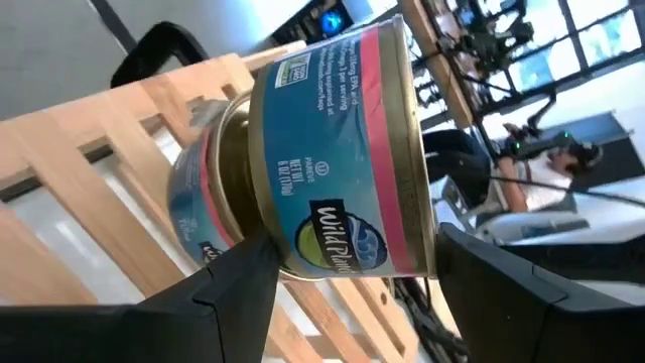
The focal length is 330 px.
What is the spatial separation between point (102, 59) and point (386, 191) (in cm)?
140.9

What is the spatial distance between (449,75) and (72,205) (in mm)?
1684

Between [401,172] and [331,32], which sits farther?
[331,32]

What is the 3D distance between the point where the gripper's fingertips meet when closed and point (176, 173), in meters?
0.075

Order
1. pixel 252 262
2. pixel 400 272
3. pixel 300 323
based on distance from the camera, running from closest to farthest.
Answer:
pixel 252 262, pixel 400 272, pixel 300 323

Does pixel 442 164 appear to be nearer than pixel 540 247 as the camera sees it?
No

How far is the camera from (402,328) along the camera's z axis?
0.246m

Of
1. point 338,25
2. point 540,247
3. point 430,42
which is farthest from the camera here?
point 338,25

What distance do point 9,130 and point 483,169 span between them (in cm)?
197.9

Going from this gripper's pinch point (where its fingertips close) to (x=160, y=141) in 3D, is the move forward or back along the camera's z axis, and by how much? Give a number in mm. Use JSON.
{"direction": "forward", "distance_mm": 32}

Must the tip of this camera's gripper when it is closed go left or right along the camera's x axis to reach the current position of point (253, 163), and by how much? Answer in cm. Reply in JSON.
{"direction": "left", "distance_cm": 3.1}

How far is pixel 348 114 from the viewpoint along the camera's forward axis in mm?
85

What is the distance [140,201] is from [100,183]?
0.052ft

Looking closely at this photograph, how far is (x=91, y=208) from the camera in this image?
11.1 cm

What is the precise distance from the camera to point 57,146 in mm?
109

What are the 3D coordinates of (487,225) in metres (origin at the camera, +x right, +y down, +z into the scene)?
(1.130, 0.283, 2.267)

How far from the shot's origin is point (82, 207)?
10.9cm

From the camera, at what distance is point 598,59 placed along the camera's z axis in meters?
2.632

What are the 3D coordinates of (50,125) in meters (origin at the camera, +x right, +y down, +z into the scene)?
(-0.093, -0.020, 0.109)

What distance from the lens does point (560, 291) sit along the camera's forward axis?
0.200 ft

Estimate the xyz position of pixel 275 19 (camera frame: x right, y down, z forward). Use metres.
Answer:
(-0.321, -1.062, 2.089)

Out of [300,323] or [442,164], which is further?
[442,164]

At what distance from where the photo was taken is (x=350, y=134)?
85 mm

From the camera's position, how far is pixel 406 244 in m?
0.091

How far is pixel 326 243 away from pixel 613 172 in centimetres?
334.5

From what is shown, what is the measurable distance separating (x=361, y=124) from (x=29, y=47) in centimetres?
134.0

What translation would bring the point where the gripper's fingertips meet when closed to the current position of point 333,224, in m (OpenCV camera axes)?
(-0.008, -0.008, -0.018)
